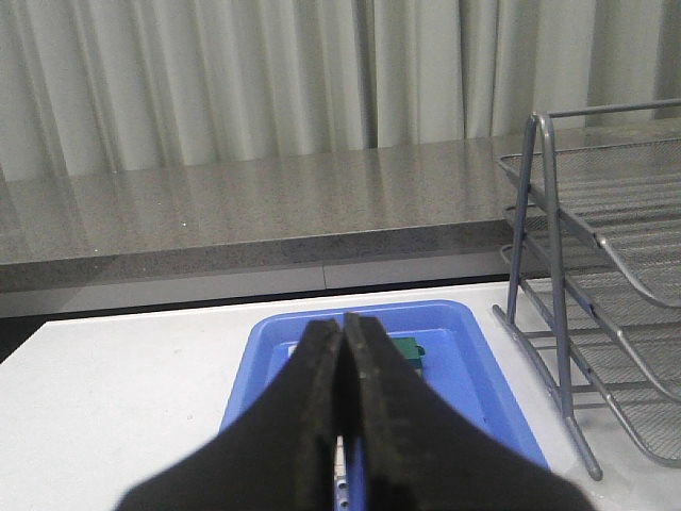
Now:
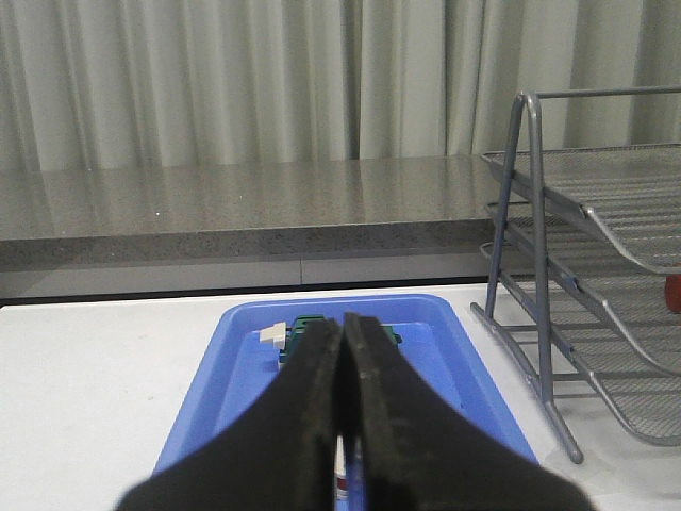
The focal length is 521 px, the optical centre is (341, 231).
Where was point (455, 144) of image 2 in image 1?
[474, 126]
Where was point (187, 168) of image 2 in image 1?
[209, 166]
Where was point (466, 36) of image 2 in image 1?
[482, 17]
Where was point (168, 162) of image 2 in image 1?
[190, 160]
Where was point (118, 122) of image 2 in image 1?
[139, 124]
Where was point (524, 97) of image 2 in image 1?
[536, 118]
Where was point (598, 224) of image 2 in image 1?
[611, 255]
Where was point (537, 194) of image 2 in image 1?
[552, 215]
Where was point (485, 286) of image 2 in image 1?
[507, 285]
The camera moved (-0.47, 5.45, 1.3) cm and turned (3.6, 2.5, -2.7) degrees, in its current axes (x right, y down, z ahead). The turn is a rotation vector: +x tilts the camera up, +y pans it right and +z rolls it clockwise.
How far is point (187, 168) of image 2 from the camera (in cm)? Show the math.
Match in image 1: (209, 166)
Lens distortion: small
Corrected for the turn = (209, 166) rotated by (-3.6, -2.5, 2.7) degrees = (188, 192)
Disparity in y = 192 − 168 = 24 px
Pixels from centre = 192 − 231 = -39 px
Depth = (focal length × move down − pixels from centre × move ahead) / disparity = (521 × 5.45 − (-39) × 1.3) / 24 = (2839.45 − (-50.7)) / 24 = 2890.15 / 24 = 120.4 cm
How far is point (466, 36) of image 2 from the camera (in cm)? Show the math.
Match in image 1: (482, 17)
Lens distortion: small
Corrected for the turn = (482, 17) rotated by (-3.6, -2.5, 2.7) degrees = (464, 62)
Disparity in y = 62 − 36 = 26 px
Pixels from centre = 62 − 231 = -169 px
Depth = (focal length × move down − pixels from centre × move ahead) / disparity = (521 × 5.45 − (-169) × 1.3) / 26 = (2839.45 − (-219.7)) / 26 = 3059.15 / 26 = 117.7 cm
